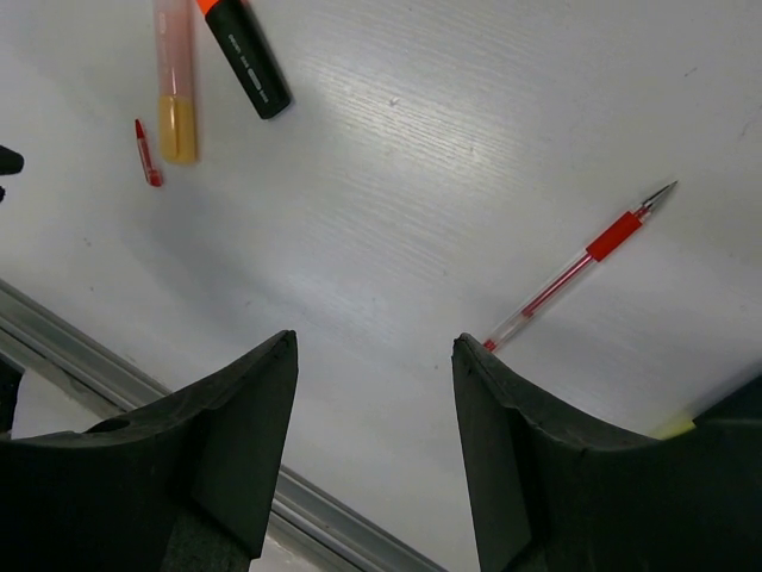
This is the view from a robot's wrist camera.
Euclidean distance to the thin red pen at (578, 268) from fingertips = 15.8 centimetres
